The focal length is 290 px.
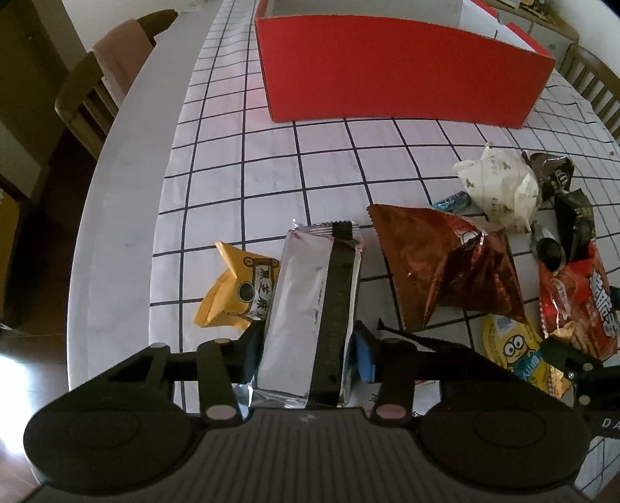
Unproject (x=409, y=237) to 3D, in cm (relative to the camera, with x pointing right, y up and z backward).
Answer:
(5.7, 1.1, -15.5)

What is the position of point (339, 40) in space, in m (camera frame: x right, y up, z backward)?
(0.024, 0.157, -0.165)

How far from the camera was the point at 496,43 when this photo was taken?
0.474 feet

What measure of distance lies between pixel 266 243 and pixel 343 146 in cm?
10.8

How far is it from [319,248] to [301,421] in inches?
4.40

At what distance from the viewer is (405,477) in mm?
39

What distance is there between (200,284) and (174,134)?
172 mm

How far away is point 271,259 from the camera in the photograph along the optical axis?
0.565ft

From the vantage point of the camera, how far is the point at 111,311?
185mm

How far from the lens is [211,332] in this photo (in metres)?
0.176

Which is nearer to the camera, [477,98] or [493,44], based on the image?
[493,44]

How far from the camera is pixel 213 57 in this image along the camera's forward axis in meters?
0.321

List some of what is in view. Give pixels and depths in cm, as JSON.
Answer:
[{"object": "copper foil bag", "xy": [446, 263], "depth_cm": 13.1}, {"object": "white grid-cloth table", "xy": [271, 163], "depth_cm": 22.8}]

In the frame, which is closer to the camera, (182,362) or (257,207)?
(182,362)

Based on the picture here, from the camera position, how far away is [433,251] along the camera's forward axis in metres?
0.140

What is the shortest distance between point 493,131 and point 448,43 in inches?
4.93

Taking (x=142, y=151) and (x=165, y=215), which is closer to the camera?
(x=165, y=215)

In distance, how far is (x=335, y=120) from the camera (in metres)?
0.246
